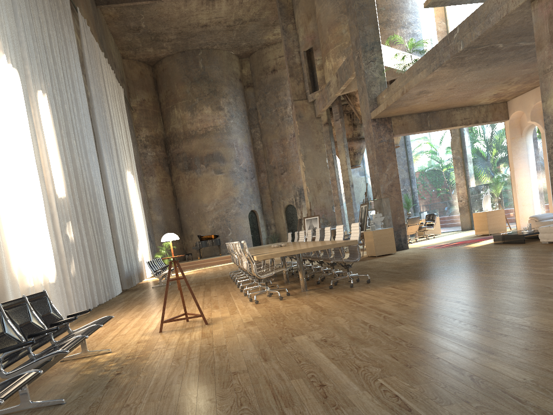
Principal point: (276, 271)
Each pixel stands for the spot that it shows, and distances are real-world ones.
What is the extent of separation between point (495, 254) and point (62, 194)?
8514 mm

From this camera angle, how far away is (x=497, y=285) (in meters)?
5.82

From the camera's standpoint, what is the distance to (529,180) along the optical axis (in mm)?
14449

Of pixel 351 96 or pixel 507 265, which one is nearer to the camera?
pixel 507 265

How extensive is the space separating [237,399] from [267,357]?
98 cm

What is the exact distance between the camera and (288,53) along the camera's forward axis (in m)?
20.1

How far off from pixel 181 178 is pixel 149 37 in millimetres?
7178

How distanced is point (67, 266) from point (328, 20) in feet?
45.0

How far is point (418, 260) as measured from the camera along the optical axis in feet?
34.0

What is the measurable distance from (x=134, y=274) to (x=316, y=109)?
33.9ft

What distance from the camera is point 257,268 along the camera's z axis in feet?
30.3

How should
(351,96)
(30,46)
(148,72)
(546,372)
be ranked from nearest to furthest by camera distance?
(546,372)
(30,46)
(351,96)
(148,72)

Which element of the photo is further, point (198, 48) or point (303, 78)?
point (198, 48)

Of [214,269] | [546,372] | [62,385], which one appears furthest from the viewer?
[214,269]

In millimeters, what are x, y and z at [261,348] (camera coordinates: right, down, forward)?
(-146, 727, 4509)

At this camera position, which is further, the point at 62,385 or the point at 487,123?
the point at 487,123

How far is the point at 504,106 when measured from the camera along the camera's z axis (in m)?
14.1

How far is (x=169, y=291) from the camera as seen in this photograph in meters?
12.4

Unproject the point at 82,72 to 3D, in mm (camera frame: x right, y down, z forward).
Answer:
(-5827, -5987, 14283)

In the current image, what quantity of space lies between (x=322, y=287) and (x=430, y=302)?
10.1 feet

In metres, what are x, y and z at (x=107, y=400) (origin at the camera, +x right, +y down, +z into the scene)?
(-1.28, 0.98, 3.60)

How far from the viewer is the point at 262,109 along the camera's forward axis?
27.8m

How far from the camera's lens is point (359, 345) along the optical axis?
13.3ft
